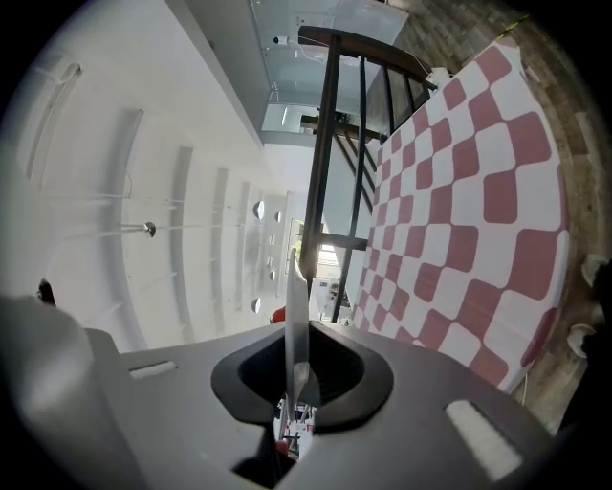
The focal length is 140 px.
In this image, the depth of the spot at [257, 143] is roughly 2.6 m.
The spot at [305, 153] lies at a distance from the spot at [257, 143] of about 1.1 m.
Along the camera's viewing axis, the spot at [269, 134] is 2.9 m out.
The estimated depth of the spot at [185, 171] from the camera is 2.3 m.
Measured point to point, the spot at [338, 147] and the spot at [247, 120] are 1.6 m apart.
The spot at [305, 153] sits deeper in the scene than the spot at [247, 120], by 1.2 m.
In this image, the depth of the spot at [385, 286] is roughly 0.4 m.
